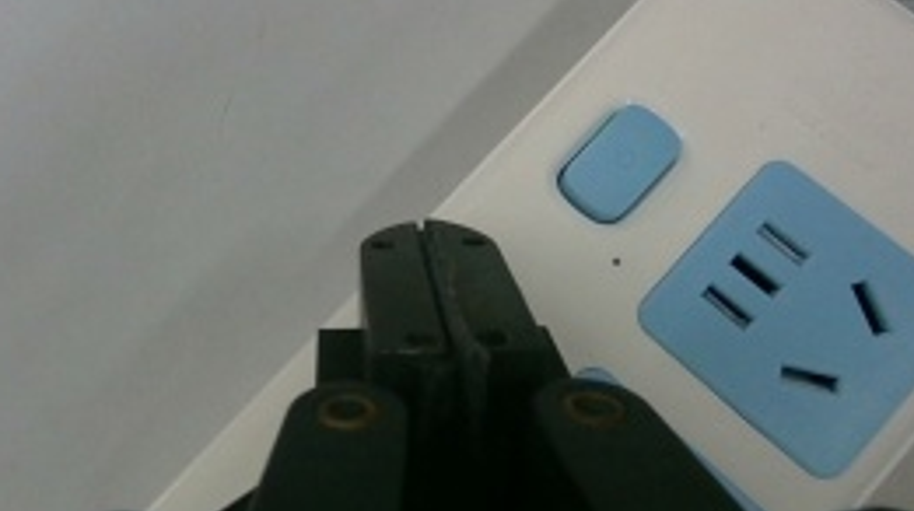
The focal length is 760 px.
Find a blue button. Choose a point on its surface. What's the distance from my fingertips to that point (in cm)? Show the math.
Where the fingertips would meet: at (425, 285), depth ≈ 11.4 cm
Blue button: at (621, 162), depth ≈ 11.5 cm
Forward = object depth - fingertip depth = 11.5 - 11.4 = 0.1 cm
Right of the fingertips ≈ 3.0 cm
Down from the fingertips ≈ -1.8 cm
Total distance = √(forward² + right² + down²) = √(0.1² + 3.0² + (-1.8)²) = 3.5 cm
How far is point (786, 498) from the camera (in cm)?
10.3
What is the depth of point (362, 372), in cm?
8.3
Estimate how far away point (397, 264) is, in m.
0.093
